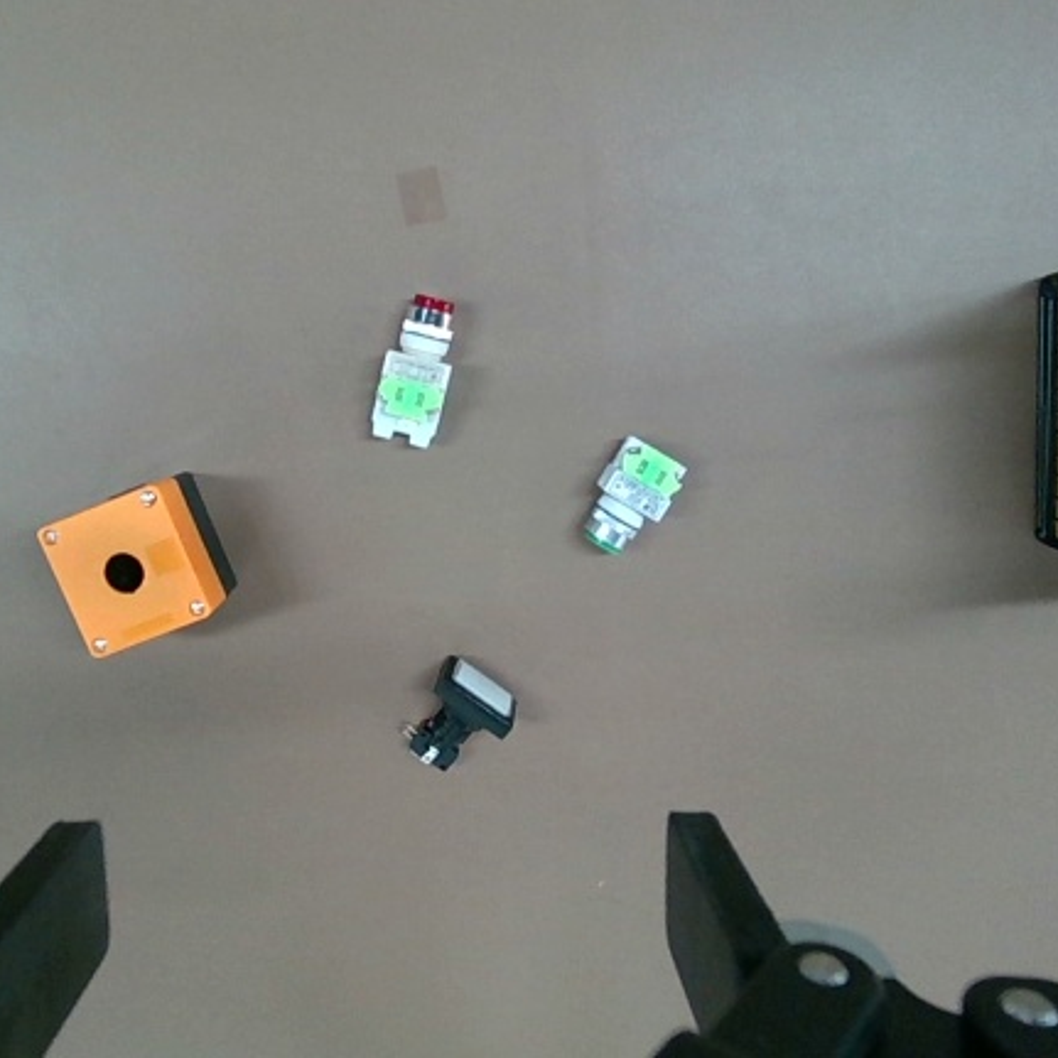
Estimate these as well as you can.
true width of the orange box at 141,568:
3.5 in
